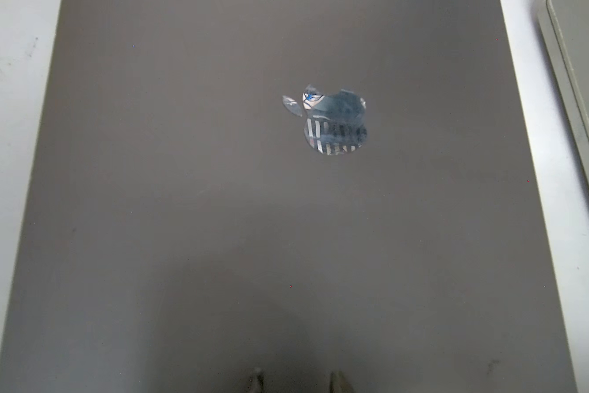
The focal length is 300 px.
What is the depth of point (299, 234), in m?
0.111
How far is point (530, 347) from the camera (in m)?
0.124
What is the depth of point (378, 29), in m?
0.141
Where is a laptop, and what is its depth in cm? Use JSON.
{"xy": [285, 233], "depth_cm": 11.0}
